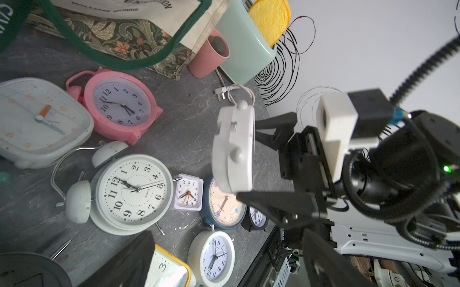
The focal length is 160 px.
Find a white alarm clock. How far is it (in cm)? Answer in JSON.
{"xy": [211, 251], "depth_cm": 30.8}
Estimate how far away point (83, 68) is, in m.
0.28
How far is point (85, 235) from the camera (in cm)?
22.0
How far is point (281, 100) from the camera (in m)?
0.72
